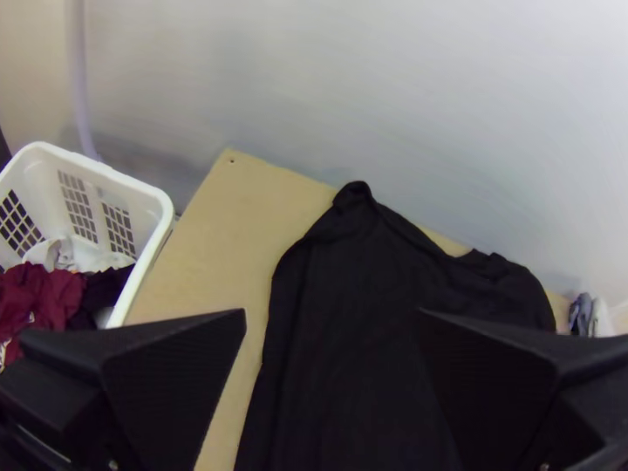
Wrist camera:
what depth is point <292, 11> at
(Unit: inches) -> approx. 13.7 inches
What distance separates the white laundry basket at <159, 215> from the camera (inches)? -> approx. 17.1 inches
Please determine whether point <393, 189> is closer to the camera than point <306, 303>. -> no
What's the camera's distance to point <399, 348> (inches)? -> approx. 15.5 inches
